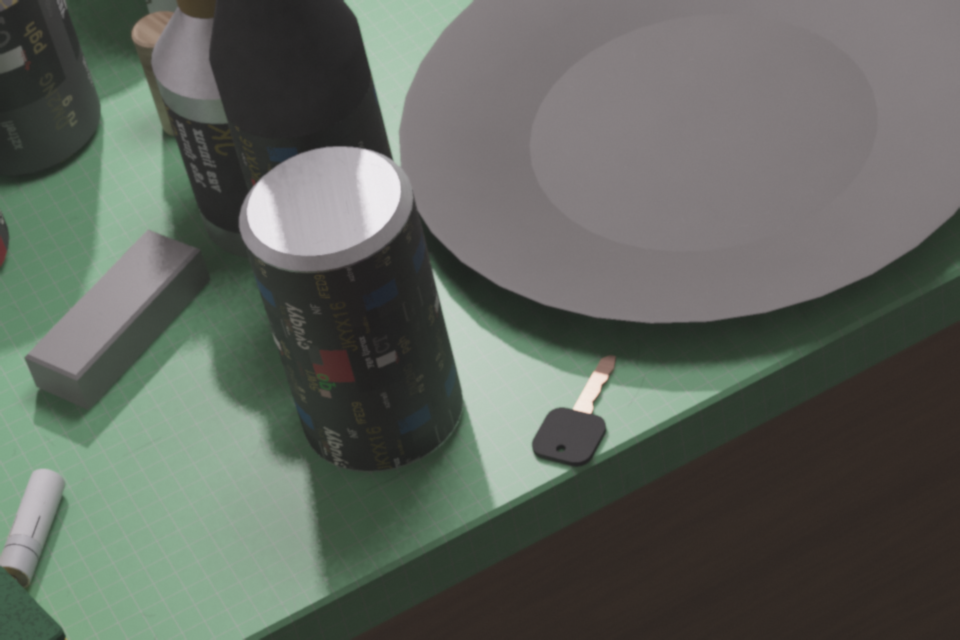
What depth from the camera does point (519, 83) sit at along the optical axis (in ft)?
3.90

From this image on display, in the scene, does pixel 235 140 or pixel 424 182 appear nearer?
pixel 235 140

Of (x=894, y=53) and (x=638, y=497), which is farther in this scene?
(x=638, y=497)

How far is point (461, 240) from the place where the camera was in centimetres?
111.0

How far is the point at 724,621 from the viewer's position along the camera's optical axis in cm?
215.0

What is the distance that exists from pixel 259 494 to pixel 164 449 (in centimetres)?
5.1

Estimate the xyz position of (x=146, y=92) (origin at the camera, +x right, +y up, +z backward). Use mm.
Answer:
(-156, 106, -1240)

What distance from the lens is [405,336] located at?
100.4 cm

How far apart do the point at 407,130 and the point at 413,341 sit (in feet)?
0.58

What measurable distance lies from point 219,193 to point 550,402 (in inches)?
6.88

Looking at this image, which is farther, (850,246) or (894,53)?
(894,53)

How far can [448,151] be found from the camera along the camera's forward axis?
1156 millimetres

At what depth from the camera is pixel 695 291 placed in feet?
3.52

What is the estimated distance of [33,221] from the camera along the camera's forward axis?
3.905 ft

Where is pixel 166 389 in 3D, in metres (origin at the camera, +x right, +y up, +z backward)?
(-0.130, -0.029, -1.104)

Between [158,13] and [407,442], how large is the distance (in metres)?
0.26

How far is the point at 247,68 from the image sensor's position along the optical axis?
1.01 metres
